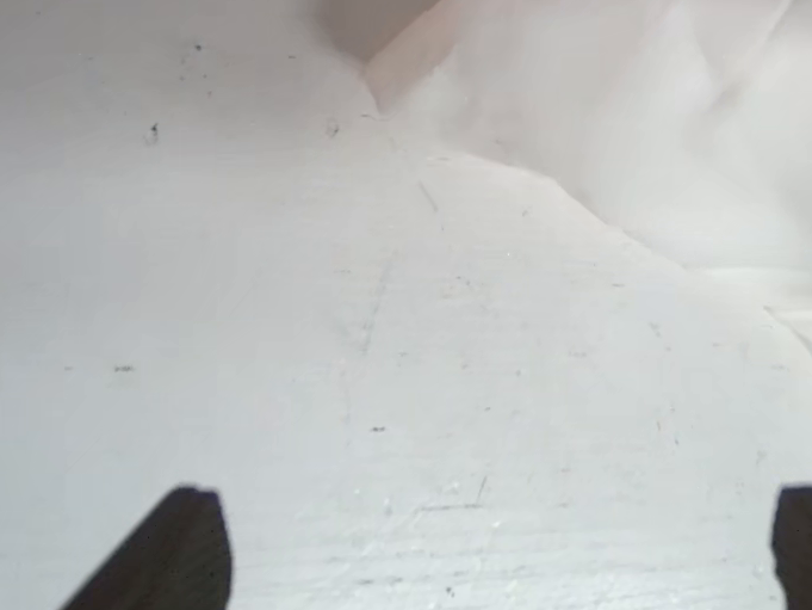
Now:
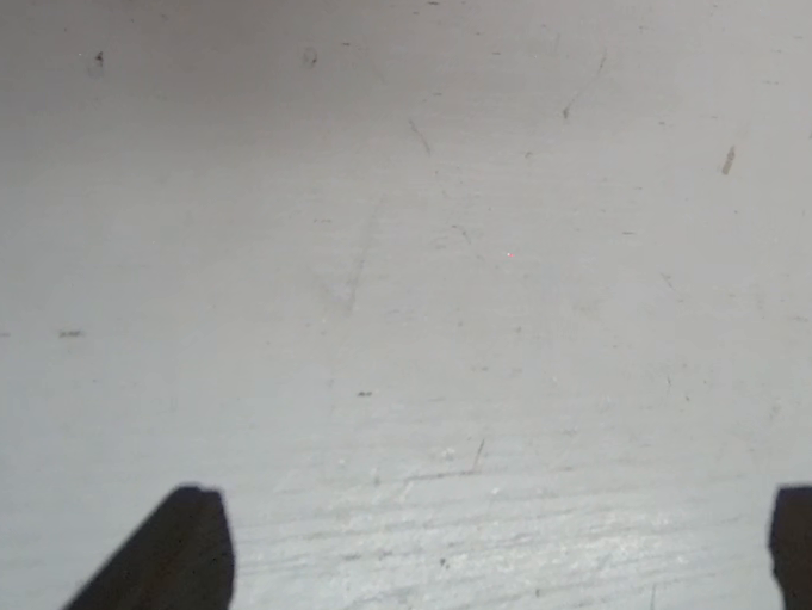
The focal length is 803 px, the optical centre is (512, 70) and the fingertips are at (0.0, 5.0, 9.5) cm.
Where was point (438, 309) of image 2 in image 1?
[444, 353]
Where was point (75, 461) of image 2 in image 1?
[123, 484]
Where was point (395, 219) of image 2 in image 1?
[406, 270]
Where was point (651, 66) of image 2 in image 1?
[635, 138]
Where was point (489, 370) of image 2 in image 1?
[491, 410]
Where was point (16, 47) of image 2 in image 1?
[85, 120]
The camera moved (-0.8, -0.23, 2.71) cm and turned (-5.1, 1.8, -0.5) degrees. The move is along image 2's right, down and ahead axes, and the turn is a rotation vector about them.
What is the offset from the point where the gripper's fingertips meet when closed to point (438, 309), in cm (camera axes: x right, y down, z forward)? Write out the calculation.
Same point in image 1: (444, 353)
Lens distortion: small, but non-square pixels can throw off triangulation
Depth by eye ≈ 19.2 cm
Right of the camera ≈ -1.8 cm
Down from the camera ≈ 5.4 cm
From the fingertips = (right, down, depth) - fingertips = (-1.8, 5.4, 19.2) - (0.0, 5.0, 9.5) = (-1.8, 0.4, 9.7) cm
Between the fingers? no
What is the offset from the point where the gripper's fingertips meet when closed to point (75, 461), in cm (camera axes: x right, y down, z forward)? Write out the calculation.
Same point in image 1: (123, 484)
Lens distortion: small
Without the rotation = (123, 484) rotated by (5.1, -1.8, 0.5) degrees = (105, 399)
Shift in y = 399 - 461 = -62 px
Pixels from centre = 399 - 70 = 329 px
Depth = (focal length × move down - pixels from centre × move ahead) / shift = (803 × (-0.23) - 329 × 2.71) / (-62) = (-184.69 - 891.59) / (-62) = -1076.28 / (-62) = 17.4 cm
Right of the camera ≈ -9.5 cm
Down from the camera ≈ 8.0 cm
From the fingertips = (right, down, depth) - fingertips = (-9.5, 8.0, 17.4) - (0.0, 5.0, 9.5) = (-9.5, 3.0, 7.9) cm
Between the fingers? no
